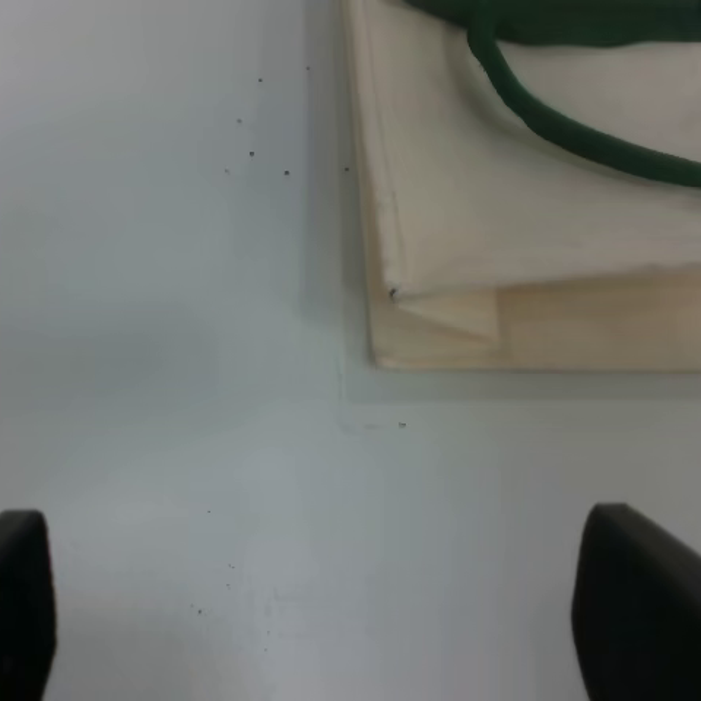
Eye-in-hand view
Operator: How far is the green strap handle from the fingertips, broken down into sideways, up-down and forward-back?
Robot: Right 13.8 cm, up 0.3 cm and forward 33.8 cm
